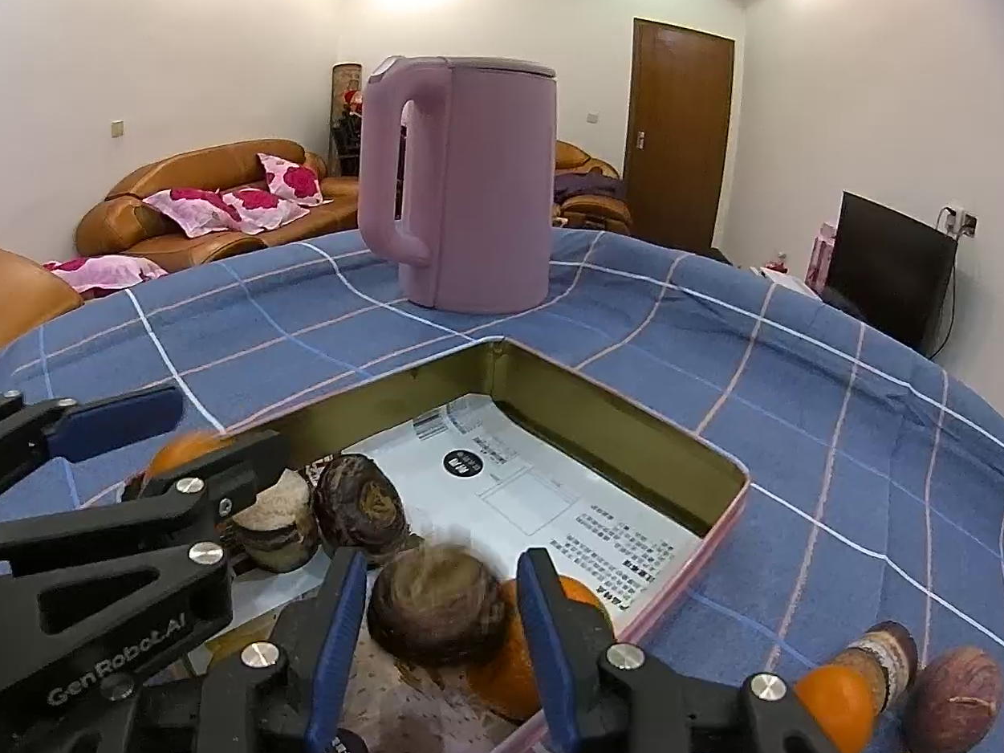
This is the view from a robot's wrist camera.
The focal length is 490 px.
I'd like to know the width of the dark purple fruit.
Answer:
Side to side, the width of the dark purple fruit is about 1.3 in.
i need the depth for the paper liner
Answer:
Relative to the camera, the paper liner sits at a depth of 9.0 in.
